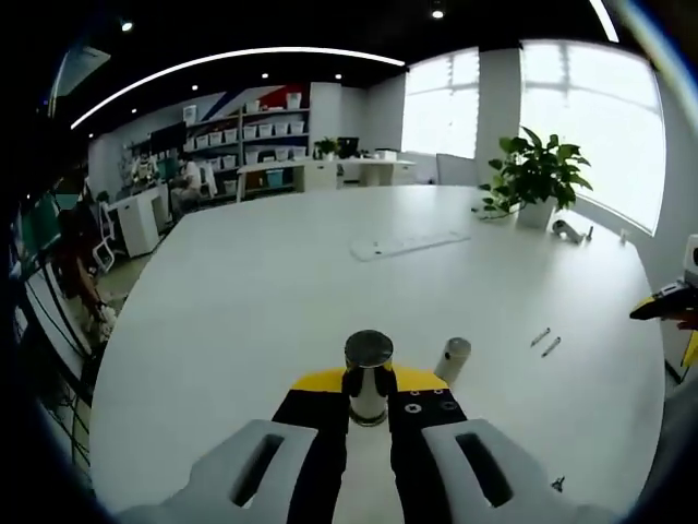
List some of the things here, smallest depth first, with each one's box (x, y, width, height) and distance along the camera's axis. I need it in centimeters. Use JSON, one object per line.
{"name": "green potted plant", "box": [480, 127, 112, 101], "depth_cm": 58.7}
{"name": "green potted plant", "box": [315, 138, 23, 22], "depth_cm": 287.2}
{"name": "white storage bin", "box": [208, 131, 14, 15], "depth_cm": 349.3}
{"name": "white storage bin", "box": [225, 128, 13, 15], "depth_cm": 358.7}
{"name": "white storage bin", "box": [243, 126, 14, 14], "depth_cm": 371.1}
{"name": "white storage bin", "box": [286, 93, 16, 16], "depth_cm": 379.8}
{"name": "white storage bin", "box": [222, 155, 15, 14], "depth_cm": 381.6}
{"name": "white storage bin", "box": [224, 180, 14, 14], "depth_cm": 393.8}
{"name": "white storage bin", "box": [274, 122, 15, 13], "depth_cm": 397.4}
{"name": "white storage bin", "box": [245, 152, 13, 13], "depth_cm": 399.2}
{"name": "white storage bin", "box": [290, 121, 15, 14], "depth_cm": 412.0}
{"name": "white storage bin", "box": [275, 147, 15, 15], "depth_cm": 425.8}

